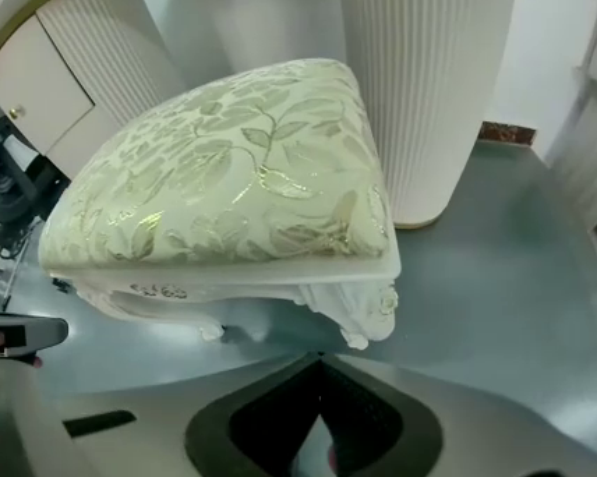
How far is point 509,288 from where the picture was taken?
1.142 feet

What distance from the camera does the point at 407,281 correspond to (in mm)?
428

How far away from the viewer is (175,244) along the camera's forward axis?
9.2cm

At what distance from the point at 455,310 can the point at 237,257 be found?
476 mm

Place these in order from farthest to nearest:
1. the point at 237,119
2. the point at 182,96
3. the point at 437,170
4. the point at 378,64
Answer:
1. the point at 437,170
2. the point at 378,64
3. the point at 182,96
4. the point at 237,119

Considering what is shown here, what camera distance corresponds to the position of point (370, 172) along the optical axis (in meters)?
0.09

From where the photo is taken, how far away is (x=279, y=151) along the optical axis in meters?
0.09

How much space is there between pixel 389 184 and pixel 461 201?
0.28 metres

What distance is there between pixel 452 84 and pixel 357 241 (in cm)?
32.9

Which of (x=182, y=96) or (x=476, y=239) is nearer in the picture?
(x=182, y=96)

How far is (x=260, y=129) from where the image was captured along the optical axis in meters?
0.11

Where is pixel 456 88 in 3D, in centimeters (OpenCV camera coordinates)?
(22.4, -22.6, 22.5)

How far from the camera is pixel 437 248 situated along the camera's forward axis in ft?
1.47

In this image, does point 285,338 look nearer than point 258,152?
No

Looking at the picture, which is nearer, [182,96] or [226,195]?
[226,195]

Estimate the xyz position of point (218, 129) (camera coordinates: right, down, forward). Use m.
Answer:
(-0.049, -0.066, 0.118)

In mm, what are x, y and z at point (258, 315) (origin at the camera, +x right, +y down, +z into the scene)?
(-95, 179, 471)

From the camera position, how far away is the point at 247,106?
0.418ft

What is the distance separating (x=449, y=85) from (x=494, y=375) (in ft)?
1.76

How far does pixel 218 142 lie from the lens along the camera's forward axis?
0.11m

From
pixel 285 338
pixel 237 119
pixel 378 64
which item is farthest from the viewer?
pixel 285 338

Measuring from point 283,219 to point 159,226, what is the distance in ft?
0.20

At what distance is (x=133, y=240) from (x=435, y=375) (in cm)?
49.0
